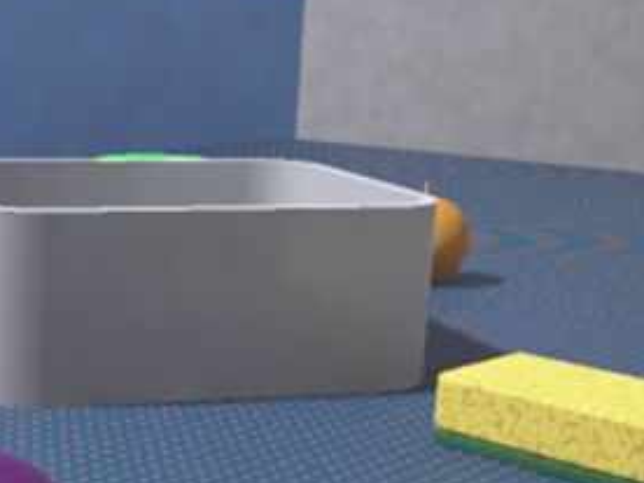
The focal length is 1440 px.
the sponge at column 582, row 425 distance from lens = 0.59 m
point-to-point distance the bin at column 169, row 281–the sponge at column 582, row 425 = 0.19 m
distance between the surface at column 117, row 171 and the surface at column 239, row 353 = 0.20 m
